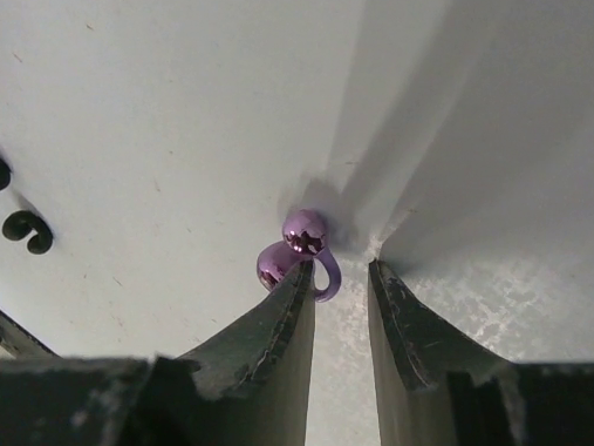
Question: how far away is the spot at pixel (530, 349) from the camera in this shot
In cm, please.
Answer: I'd estimate 13 centimeters.

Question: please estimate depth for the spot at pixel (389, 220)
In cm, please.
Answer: Roughly 13 centimeters.

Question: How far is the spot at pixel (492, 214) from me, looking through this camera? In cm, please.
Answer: Roughly 11 centimeters.

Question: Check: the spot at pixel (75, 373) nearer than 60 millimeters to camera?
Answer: Yep

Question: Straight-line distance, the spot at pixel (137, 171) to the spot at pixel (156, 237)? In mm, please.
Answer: Somewhere around 37 millimeters.

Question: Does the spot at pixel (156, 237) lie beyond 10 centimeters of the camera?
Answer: Yep

